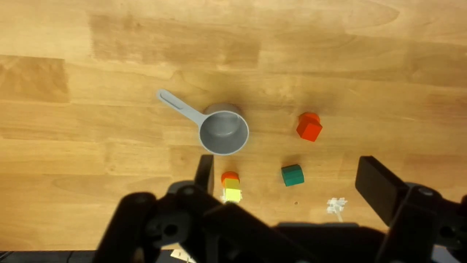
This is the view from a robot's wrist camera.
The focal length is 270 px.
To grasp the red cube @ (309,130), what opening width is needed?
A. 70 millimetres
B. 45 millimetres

B

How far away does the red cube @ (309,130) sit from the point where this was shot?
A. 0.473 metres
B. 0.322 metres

A

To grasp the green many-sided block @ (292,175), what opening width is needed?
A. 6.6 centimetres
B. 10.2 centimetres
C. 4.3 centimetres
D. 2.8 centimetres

C

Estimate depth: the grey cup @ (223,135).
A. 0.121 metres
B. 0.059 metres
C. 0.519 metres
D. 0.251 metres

C

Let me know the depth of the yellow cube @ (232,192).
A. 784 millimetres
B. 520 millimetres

B

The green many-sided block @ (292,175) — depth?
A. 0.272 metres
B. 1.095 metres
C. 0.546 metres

C

